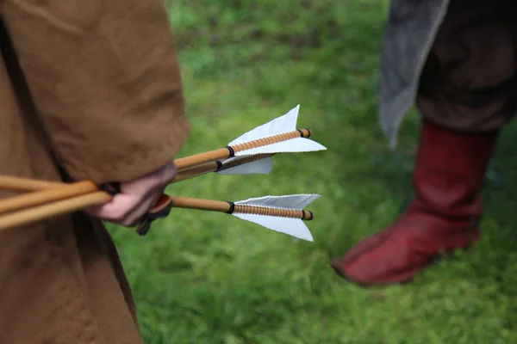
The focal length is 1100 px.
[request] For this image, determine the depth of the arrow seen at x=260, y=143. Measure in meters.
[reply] Approximately 1.37 meters
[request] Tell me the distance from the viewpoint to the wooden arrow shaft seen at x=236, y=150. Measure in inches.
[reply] Approximately 53 inches
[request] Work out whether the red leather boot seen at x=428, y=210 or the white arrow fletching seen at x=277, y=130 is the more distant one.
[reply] The red leather boot
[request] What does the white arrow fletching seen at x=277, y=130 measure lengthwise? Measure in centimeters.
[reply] Approximately 12 centimeters
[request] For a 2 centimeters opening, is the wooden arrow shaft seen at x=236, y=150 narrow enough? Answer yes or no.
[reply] Yes
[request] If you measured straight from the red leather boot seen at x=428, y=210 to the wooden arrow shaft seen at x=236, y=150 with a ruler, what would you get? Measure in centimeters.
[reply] Approximately 98 centimeters
